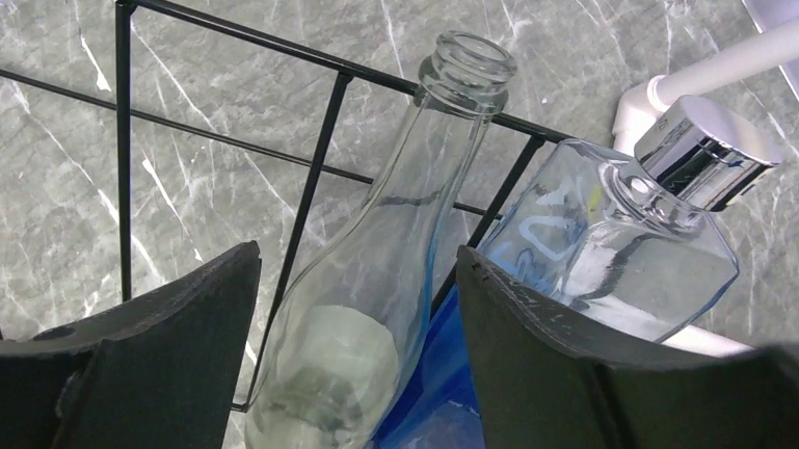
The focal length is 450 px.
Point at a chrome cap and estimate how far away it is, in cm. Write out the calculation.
Pixel: (702, 152)
Edge pixels: (665, 112), (744, 192)
Size in pixels = √((744 − 665)² + (192 − 112)²) = 112 px
Actual size ≈ 3.3 cm
Depth = focal length × actual size ÷ size in pixels = 450 × 3.3 ÷ 112 = 13.3 cm
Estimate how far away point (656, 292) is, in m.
0.154
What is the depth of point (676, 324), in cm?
16.0
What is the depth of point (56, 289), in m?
0.332
